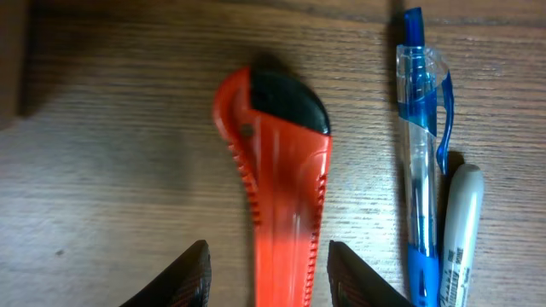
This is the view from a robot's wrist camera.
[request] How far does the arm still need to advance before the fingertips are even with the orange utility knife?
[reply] About 11 millimetres
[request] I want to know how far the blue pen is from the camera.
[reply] About 88 millimetres
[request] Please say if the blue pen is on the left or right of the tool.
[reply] Right
